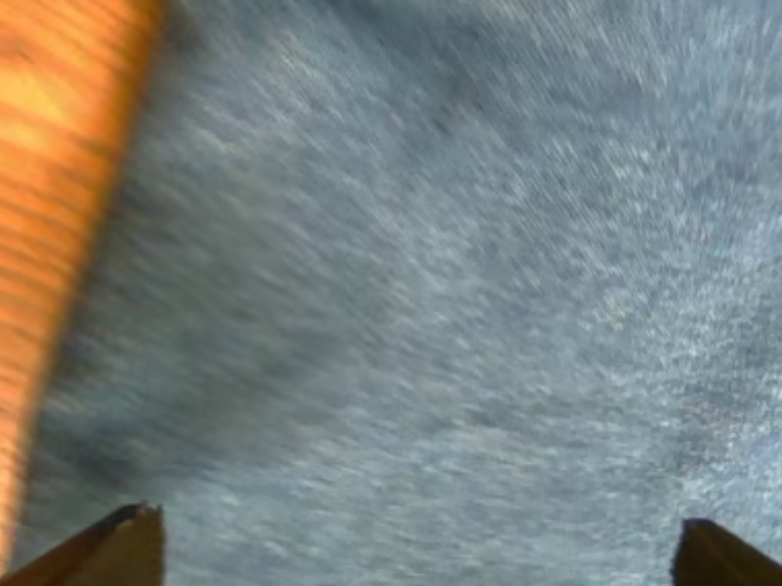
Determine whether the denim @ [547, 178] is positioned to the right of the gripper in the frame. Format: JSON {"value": true}
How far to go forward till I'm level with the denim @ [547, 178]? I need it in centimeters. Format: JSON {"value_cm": 10.3}
